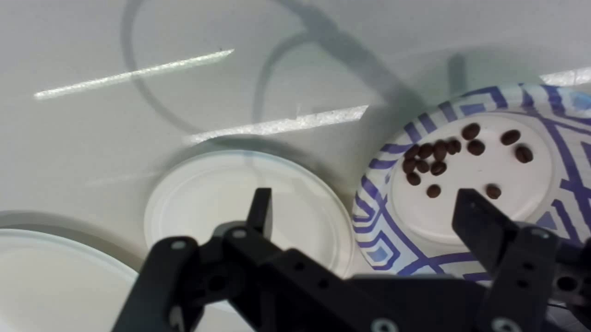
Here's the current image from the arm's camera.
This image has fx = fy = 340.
### depth from camera for the bowl at pixel [443, 217]
The depth of the bowl at pixel [443, 217] is 23.2 cm.

### From the camera, how far is the surface at [28, 238]?
Looking through the camera, the surface at [28, 238] is about 25.4 cm away.

### So how far away from us is the surface at [409, 72] in this picture?
In this image, the depth of the surface at [409, 72] is roughly 18.9 cm.

### What's the distance from my viewpoint to the surface at [110, 316]?
The depth of the surface at [110, 316] is 31.0 cm.

### In terms of distance from the camera, does the surface at [304, 86] exceed the surface at [158, 232]?
no

### More than 45 cm between the camera and the surface at [27, 289]?
no

### Say the depth of the surface at [526, 209].
The camera sees the surface at [526, 209] at a depth of 22.3 cm.

### Estimate, in the real 3D scene, the distance from the surface at [28, 238] to the bowl at pixel [443, 217].
The surface at [28, 238] and the bowl at pixel [443, 217] sit about 30.2 cm from each other.

